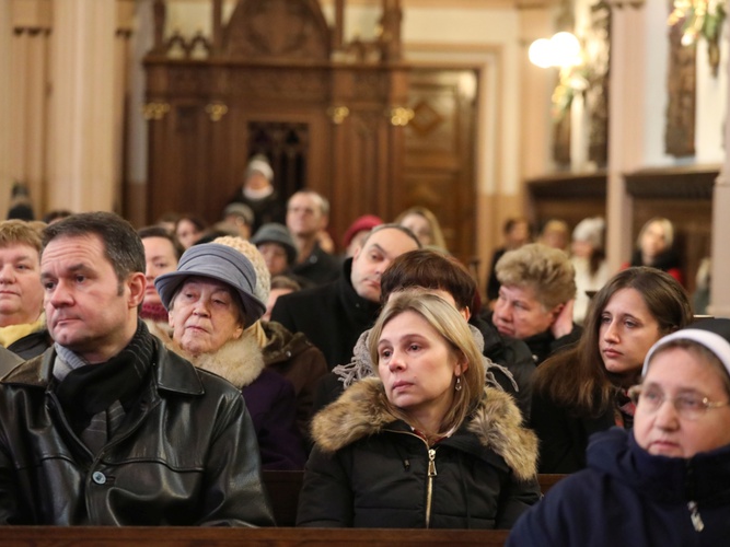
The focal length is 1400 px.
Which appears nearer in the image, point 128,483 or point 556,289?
point 128,483

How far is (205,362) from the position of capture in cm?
484

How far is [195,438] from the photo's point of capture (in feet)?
12.3

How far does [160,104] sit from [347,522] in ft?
47.8

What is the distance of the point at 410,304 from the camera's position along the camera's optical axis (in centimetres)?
396

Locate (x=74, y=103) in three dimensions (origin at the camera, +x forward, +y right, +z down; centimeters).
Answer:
(1333, -276, -162)

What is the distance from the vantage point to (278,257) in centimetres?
950

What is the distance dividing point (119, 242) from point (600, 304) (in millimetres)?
1768

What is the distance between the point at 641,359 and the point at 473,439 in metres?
1.03

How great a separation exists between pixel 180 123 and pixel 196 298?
44.2 feet

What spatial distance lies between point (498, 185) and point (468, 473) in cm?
1594

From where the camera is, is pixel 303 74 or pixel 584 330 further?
pixel 303 74

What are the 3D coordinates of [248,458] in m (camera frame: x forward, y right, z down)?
(3.79, -0.31, 0.50)

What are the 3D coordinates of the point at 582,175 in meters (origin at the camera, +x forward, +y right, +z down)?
(16.31, 2.54, -1.14)

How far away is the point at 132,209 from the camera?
61.2ft

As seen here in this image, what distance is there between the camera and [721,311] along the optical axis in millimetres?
10235

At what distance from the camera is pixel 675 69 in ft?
45.0

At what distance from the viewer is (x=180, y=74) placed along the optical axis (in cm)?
1798

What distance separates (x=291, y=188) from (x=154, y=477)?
1490 cm

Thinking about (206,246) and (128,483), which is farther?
(206,246)

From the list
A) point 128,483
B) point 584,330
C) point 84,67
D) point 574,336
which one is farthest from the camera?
point 84,67

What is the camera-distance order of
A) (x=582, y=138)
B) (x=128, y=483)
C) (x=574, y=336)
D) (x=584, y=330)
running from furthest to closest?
(x=582, y=138)
(x=574, y=336)
(x=584, y=330)
(x=128, y=483)

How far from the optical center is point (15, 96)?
14842 mm
